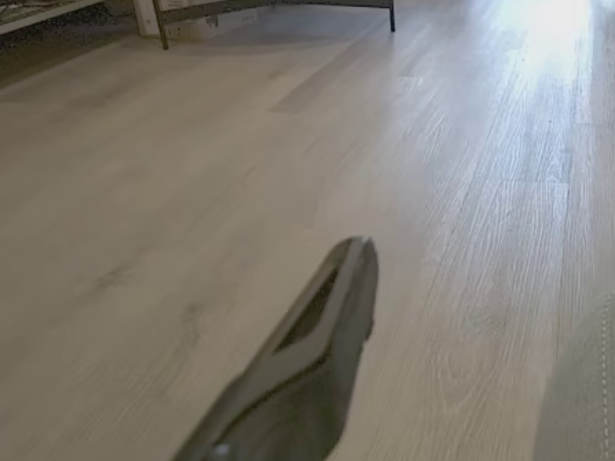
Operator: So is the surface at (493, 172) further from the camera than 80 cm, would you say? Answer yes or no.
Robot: Yes
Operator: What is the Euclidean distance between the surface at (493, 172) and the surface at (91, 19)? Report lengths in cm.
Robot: 191
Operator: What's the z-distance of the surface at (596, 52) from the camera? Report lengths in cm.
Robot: 183
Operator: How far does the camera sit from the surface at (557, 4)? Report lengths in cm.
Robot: 240
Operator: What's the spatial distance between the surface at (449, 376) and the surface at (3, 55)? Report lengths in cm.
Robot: 206
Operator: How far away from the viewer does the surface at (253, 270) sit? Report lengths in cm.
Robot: 107
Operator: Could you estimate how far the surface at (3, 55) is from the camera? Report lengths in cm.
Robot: 240
